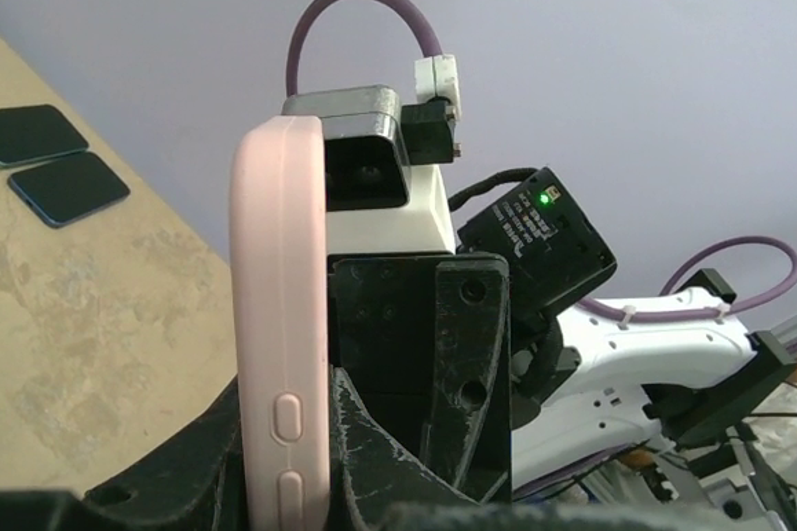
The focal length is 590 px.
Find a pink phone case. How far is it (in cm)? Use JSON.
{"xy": [277, 186], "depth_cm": 7.6}
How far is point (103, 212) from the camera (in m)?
0.67
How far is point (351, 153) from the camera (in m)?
0.20
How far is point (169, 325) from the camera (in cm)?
64.0
